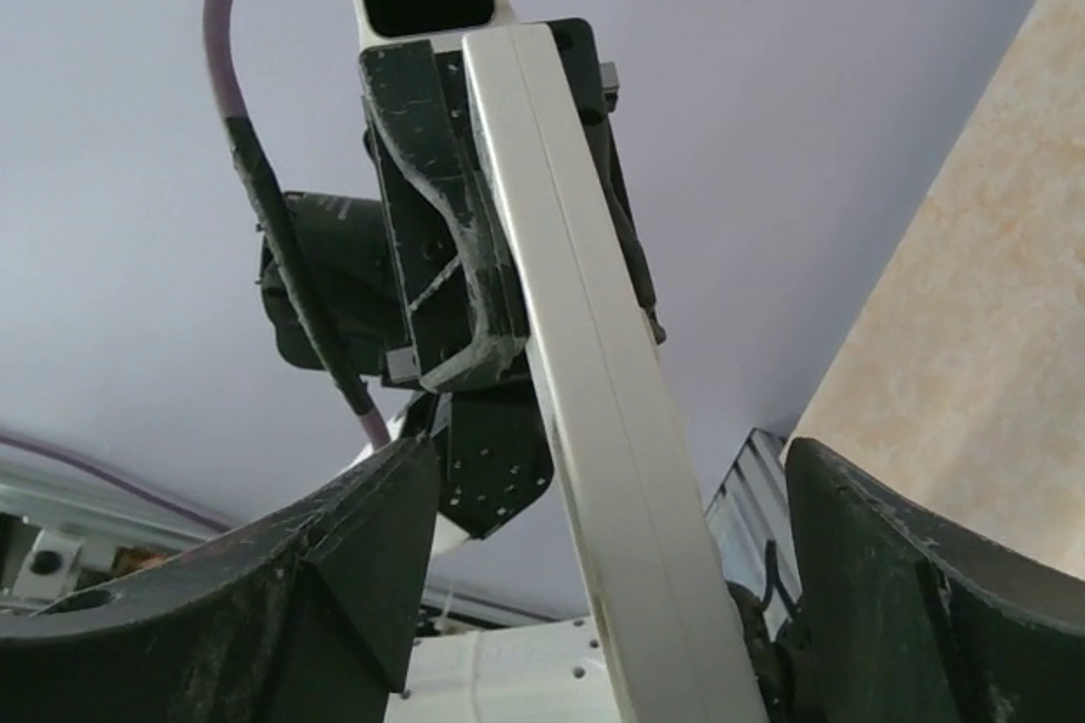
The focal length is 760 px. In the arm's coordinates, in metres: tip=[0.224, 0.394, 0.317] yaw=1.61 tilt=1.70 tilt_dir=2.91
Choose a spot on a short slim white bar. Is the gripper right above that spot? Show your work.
Short slim white bar: pixel (691, 709)
Where the gripper would land: right of the image
Gap right in the image ≈ 0.002 m
Gap up in the image ≈ -0.052 m
Image right, in the arm's axes = (cos(yaw), sin(yaw)) = (cos(1.61), sin(1.61)) = (-0.039, 0.999)
Image up, in the arm's axes = (-sin(yaw), cos(yaw)) = (-0.999, -0.039)
Move = gap right × image right + gap up × image up = 0.002 × (-0.039, 0.999) + (-0.052) × (-0.999, -0.039) = (0.052, 0.004) m
Goal = tip + move = (0.224, 0.394) + (0.052, 0.004) = (0.276, 0.398) m
Length of the move = √(0.052² + 0.004²) = 0.052 m
Lined up (within 0.02 m)? 0.052 ≥ 0.02, so no
